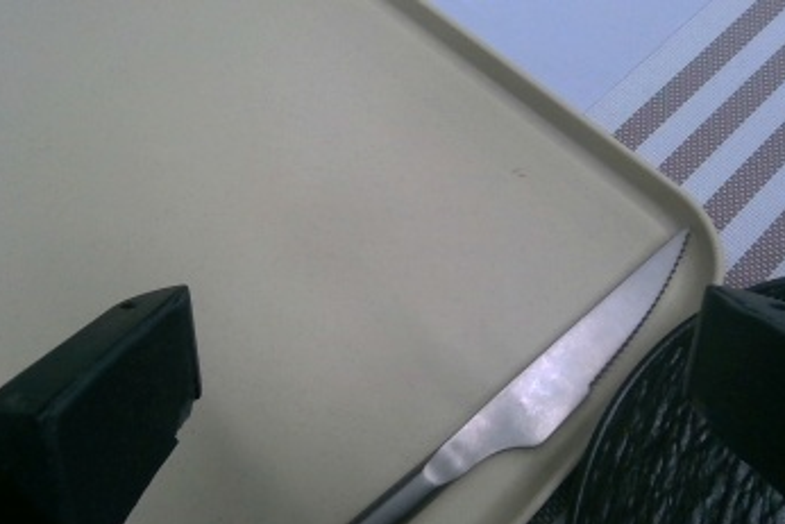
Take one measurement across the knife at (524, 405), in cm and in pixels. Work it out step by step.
True span ~ 2.0 cm
Edges: (507, 386), (550, 433)
Apparent span = sqrt((550 - 507)**2 + (433 - 386)**2) = 64 px
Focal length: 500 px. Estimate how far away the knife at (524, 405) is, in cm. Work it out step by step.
Depth = focal length * true span / apparent span = 500 * 2.0 / 64 = 15.6 cm
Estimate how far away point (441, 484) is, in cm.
16.2
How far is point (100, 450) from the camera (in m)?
0.063
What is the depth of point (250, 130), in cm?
21.3
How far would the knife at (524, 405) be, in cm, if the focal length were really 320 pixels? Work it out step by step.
Depth = focal length * true span / apparent span = 320 * 2.0 / 64 = 10.0 cm
